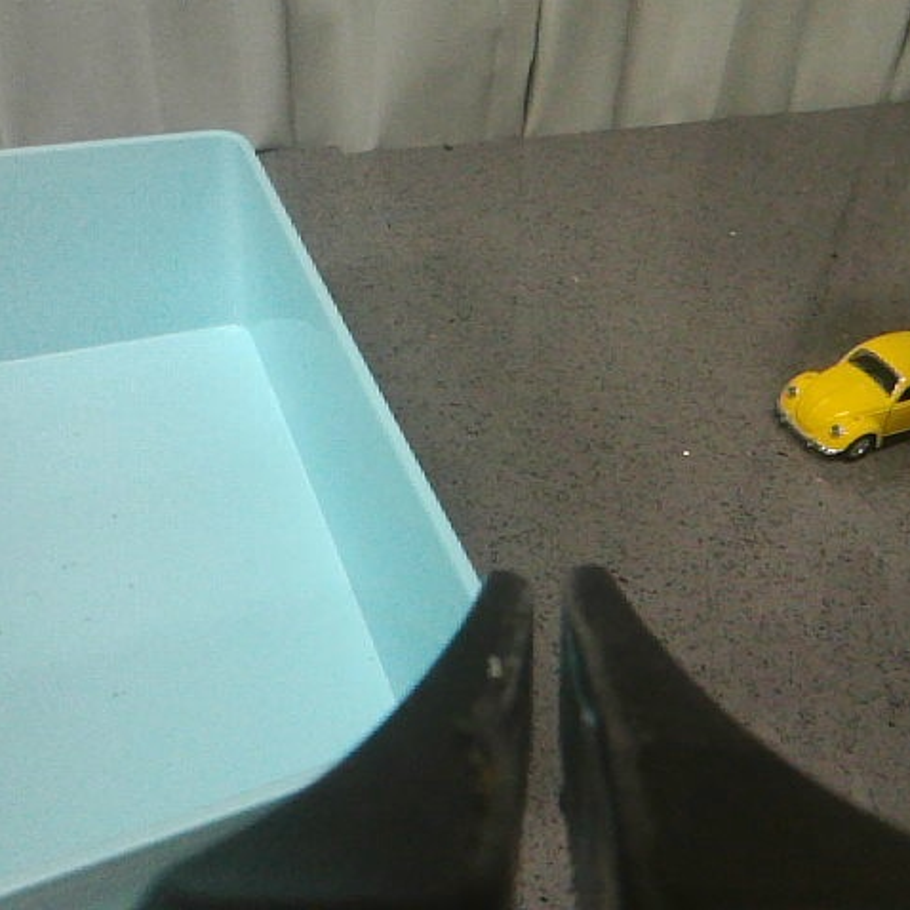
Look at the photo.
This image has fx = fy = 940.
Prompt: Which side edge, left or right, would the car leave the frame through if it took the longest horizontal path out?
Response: Left

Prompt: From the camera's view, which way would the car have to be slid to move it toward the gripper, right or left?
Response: Left

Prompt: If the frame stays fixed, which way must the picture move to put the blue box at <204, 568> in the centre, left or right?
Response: Right

